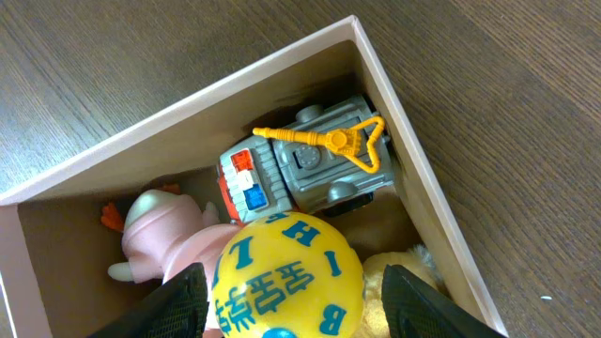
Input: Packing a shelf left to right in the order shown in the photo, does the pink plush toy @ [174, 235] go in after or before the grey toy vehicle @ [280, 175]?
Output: before
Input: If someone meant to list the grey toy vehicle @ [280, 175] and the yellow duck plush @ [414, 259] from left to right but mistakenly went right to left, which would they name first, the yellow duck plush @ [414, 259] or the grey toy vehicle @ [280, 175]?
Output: the yellow duck plush
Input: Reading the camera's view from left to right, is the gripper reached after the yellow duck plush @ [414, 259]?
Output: no
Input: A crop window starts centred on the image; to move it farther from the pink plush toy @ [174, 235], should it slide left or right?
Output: right
